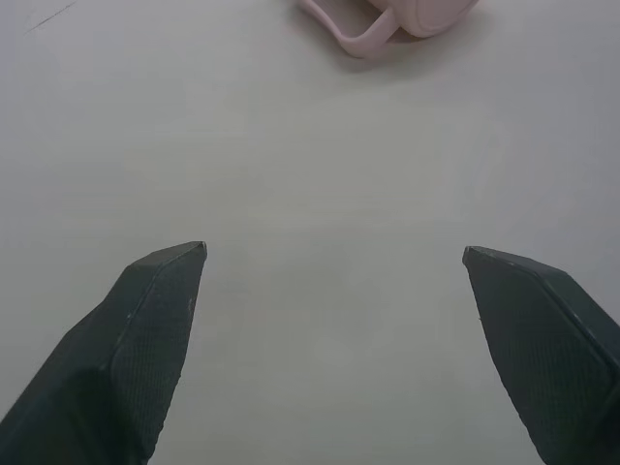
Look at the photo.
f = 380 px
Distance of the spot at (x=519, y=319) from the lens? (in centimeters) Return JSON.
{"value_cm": 7.5}
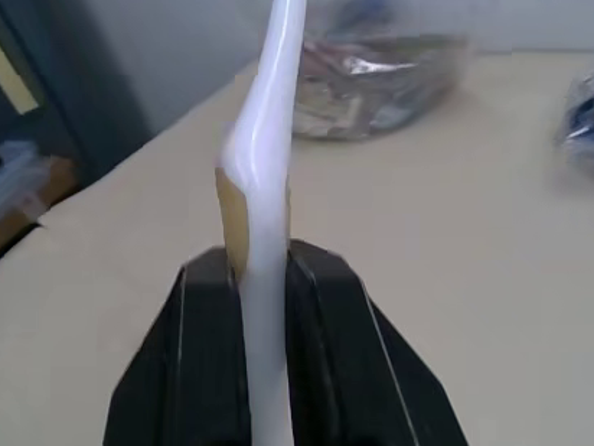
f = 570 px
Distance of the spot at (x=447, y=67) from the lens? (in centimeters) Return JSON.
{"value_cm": 51.7}
